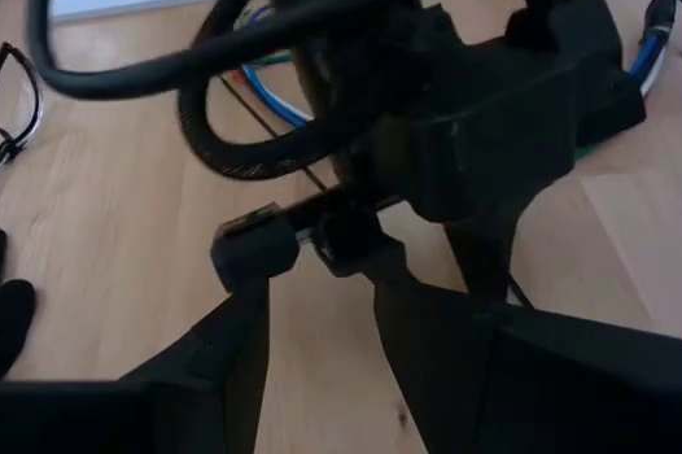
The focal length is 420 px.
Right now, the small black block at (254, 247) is 2.1 in from the gripper tips.
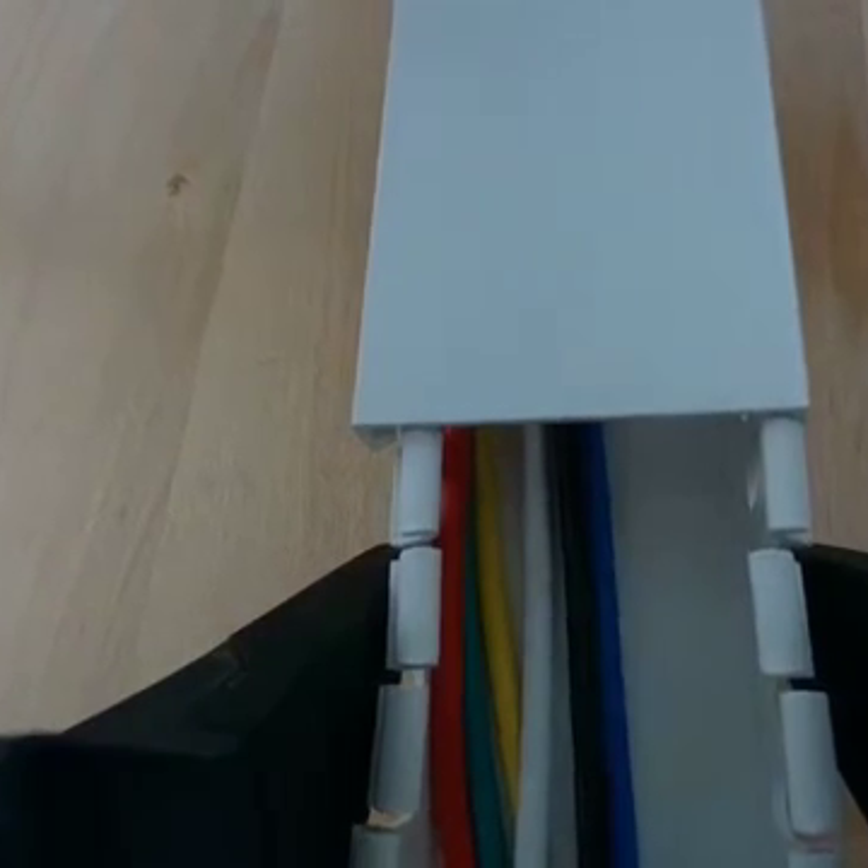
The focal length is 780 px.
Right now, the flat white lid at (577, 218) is 1.9 in from the gripper tips.
